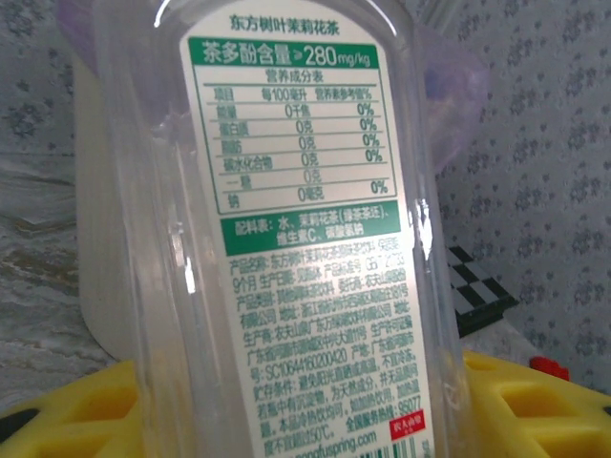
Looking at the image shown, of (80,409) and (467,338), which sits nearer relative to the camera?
(80,409)

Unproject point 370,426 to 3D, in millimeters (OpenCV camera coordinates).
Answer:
(10, 32, 61)

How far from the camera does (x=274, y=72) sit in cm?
6.0

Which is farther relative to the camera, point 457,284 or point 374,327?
point 457,284

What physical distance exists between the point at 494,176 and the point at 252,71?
74.4 cm

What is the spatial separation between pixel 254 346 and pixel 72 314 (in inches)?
14.31

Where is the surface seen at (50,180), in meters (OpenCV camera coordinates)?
(-0.326, -0.061, 0.464)

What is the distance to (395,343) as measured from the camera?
6.3cm

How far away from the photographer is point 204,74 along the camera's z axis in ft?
0.185

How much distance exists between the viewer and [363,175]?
0.213ft

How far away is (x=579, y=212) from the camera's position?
0.610 m

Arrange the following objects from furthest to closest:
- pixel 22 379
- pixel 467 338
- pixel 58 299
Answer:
pixel 467 338 > pixel 58 299 > pixel 22 379

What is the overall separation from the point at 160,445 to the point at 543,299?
753 millimetres

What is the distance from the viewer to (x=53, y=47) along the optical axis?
448 millimetres

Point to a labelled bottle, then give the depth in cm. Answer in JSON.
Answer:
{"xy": [296, 239], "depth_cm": 5.9}

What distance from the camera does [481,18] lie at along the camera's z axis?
694 mm

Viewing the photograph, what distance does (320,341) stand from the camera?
0.193 ft

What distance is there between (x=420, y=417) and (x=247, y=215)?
0.044 metres
